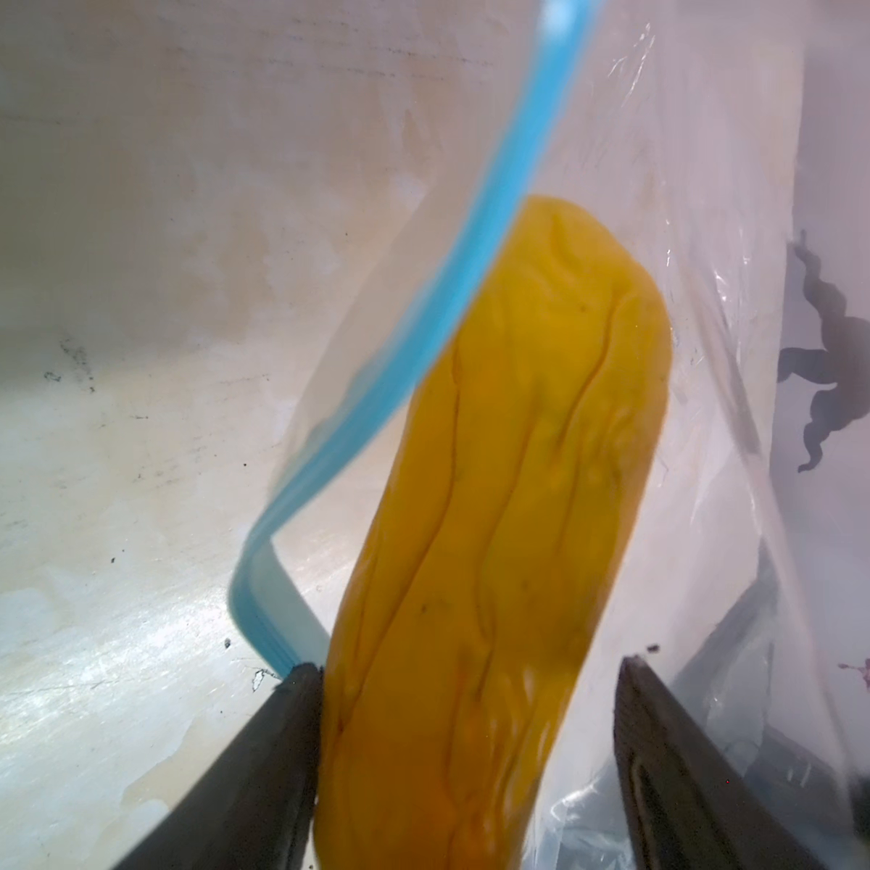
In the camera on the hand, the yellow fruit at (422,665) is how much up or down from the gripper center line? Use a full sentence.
Aligning the fingers with the yellow fruit at (422,665), as seen in the wrist camera, takes a vertical move of 18 millimeters up.
